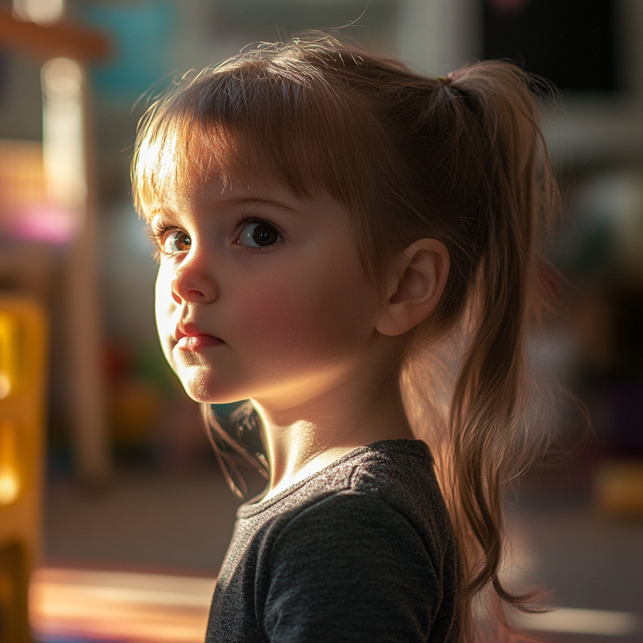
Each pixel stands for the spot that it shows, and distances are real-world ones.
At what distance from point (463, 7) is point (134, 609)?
1.78 meters

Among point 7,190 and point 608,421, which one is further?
point 608,421

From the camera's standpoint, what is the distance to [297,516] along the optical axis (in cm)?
46

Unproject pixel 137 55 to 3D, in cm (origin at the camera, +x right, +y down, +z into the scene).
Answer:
(-55, -79, 229)

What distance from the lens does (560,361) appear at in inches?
76.3

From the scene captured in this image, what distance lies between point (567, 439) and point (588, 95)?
978 mm

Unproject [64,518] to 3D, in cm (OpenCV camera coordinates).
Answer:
(-56, 43, 167)

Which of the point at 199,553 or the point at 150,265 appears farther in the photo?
the point at 150,265

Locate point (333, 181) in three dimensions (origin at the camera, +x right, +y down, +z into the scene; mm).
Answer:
(8, -90, 496)

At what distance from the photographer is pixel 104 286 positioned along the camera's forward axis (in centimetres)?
223

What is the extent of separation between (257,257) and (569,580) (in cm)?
109

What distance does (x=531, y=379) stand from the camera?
0.60 metres

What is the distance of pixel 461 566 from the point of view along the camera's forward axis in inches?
21.8

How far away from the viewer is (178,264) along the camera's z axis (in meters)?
0.55

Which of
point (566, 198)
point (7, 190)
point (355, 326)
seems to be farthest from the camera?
point (7, 190)

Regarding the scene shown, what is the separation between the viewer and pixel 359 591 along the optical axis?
416 mm

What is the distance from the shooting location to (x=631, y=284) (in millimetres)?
2127

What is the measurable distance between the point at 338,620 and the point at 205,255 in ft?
0.78

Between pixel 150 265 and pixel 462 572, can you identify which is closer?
pixel 462 572

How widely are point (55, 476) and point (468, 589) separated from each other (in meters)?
1.67

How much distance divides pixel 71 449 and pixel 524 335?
65.9 inches

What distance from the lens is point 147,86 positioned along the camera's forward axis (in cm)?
233

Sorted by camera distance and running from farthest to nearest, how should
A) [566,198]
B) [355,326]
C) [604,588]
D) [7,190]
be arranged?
[7,190] > [604,588] > [566,198] > [355,326]
